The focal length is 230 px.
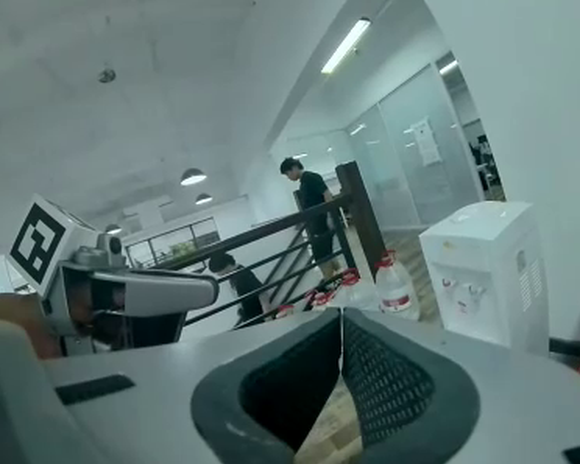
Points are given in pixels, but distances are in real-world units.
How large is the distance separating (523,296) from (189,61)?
13.299 ft

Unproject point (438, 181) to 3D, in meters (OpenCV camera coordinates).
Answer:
(2.121, -0.693, 2.876)

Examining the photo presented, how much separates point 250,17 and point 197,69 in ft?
3.87

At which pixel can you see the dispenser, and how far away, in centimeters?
(493, 267), 46.0 centimeters

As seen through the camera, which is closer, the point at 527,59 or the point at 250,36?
the point at 527,59

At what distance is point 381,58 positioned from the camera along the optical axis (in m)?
2.74

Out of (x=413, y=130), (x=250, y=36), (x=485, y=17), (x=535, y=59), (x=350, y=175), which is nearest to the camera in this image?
(x=535, y=59)

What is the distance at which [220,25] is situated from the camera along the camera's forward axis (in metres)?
2.32

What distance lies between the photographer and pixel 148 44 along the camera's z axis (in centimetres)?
219.5

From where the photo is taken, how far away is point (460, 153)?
2.40m

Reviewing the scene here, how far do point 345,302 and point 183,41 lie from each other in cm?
344.0

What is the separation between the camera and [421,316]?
150.3 cm

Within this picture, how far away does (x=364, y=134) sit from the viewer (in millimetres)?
3828

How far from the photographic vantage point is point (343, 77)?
3.55m

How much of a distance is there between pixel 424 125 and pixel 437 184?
0.89 meters

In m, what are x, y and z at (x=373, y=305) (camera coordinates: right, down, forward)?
(0.526, 0.496, 1.457)

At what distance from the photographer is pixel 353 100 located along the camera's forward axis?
3646mm

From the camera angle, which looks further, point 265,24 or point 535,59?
point 265,24
